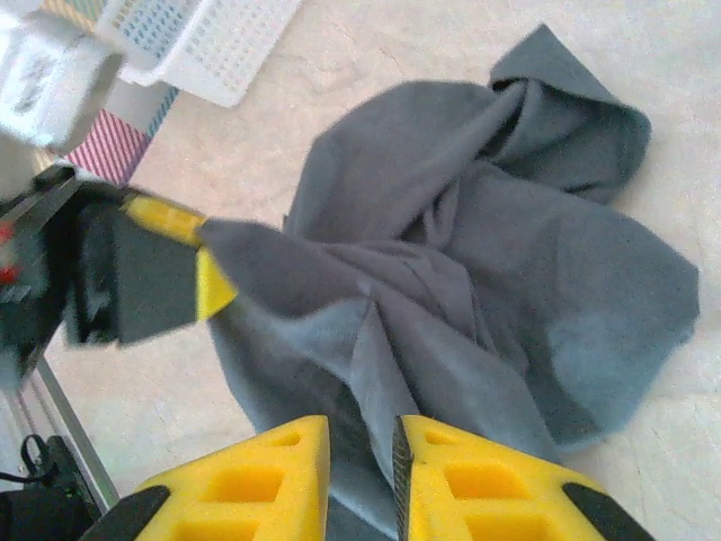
Which is farther away in this picture, the spot at (171,55) or the spot at (263,481)? spot at (171,55)
Is the spot at (61,311) less than 40 centimetres from the camera? True or false? true
Let me check the distance from the spot at (171,55) to the spot at (263,481). [cm] Just the number. 44.2
What is the distance between the spot at (100,26) and the spot at (61,311), measured point to point? [cm] Just the number. 54.3
Estimate depth: the spot at (150,239). [cm] Just the number. 17.8
Find the depth of the spot at (435,384). [cm] Just the number. 19.8
Find the depth of the spot at (100,26). [cm] Just the number. 55.4
Is the spot at (545,471) less than 4 centimetres out from the lens? True or false? false
